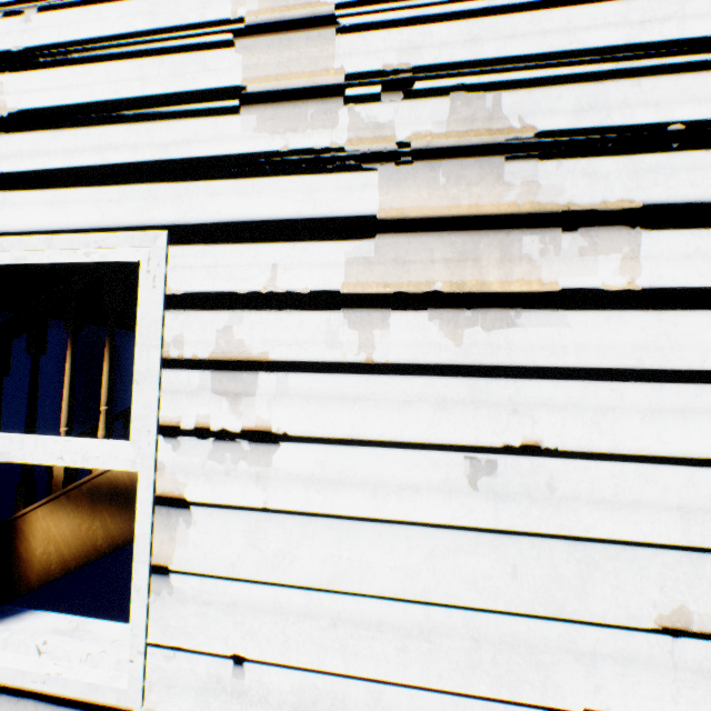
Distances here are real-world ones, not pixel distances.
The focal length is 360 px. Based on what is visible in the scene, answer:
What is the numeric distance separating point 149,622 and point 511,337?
1.50 meters

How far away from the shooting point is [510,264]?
3.52ft

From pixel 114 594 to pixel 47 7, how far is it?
4.14m

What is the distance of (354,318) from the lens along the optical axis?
114cm

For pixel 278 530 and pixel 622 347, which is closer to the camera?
pixel 622 347

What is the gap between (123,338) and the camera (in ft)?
36.0

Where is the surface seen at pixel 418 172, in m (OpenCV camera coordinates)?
(0.20, -0.58, 1.13)

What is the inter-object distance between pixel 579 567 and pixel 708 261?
3.05 feet

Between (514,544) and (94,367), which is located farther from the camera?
(94,367)

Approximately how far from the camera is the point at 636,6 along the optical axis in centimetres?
106

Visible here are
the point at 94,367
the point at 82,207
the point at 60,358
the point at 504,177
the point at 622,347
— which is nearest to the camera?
the point at 622,347

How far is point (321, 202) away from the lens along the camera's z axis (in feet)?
3.86

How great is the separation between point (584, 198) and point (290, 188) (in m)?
0.91

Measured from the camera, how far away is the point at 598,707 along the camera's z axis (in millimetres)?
976

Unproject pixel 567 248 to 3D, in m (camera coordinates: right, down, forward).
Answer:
(0.63, -0.32, 1.05)

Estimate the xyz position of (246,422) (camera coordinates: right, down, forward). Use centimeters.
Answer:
(-36, 22, 118)

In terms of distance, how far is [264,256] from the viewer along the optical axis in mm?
1197

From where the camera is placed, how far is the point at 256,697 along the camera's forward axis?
1.12 metres

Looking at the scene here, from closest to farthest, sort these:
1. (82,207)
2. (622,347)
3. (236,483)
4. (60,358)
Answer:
(622,347) < (236,483) < (82,207) < (60,358)

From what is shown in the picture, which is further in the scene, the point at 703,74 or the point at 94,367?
the point at 94,367

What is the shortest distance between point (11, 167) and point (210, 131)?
83 centimetres

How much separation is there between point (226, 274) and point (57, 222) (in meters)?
0.72

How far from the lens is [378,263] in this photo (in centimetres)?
114
